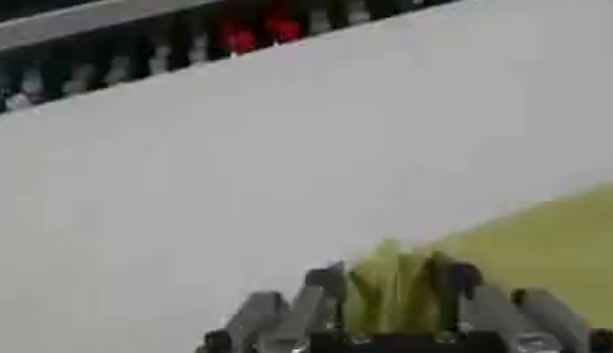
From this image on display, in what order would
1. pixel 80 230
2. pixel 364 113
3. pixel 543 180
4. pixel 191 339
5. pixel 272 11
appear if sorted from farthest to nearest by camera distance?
pixel 272 11, pixel 364 113, pixel 80 230, pixel 543 180, pixel 191 339

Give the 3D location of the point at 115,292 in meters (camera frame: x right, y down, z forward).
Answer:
(-0.083, 0.050, 0.266)

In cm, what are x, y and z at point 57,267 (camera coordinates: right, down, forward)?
(-11.7, 4.2, 28.8)

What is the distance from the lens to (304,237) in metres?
0.270

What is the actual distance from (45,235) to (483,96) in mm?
251

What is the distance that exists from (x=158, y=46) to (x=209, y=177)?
0.828 m

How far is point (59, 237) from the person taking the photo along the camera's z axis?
30.7 centimetres

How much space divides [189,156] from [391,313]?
0.183m

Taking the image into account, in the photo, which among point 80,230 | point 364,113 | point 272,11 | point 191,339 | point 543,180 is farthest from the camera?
point 272,11

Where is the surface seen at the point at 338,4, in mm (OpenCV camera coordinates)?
(63, -335, 1116)

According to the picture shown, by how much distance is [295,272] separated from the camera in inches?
9.96

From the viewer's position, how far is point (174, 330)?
24.1cm

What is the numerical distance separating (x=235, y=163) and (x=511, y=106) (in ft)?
0.523

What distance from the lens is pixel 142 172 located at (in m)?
0.344

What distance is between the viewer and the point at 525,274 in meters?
0.226

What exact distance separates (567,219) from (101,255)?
0.705ft

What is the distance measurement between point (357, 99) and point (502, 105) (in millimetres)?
89

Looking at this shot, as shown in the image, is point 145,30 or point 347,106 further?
point 145,30

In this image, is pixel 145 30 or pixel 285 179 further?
pixel 145 30

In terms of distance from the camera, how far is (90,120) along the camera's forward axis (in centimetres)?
41.1

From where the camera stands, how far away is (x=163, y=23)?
111.6 cm

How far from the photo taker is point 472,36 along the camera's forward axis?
0.407m
